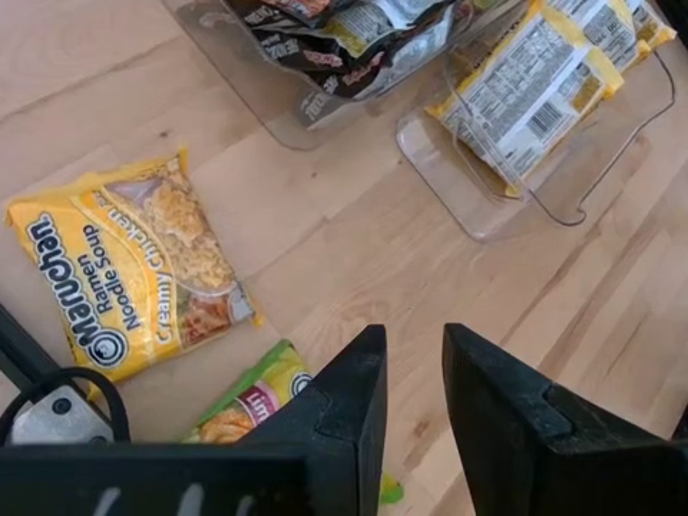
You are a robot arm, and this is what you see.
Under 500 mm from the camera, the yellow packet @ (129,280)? yes
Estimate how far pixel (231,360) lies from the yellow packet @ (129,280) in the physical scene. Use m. I'd say 0.090 m.
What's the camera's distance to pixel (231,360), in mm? Pixel (231,360) sits about 337 mm away.
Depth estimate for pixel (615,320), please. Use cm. Roughly 48.5 cm.
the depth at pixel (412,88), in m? The camera is 0.445 m from pixel (412,88).
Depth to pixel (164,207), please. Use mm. I'd say 310 mm.
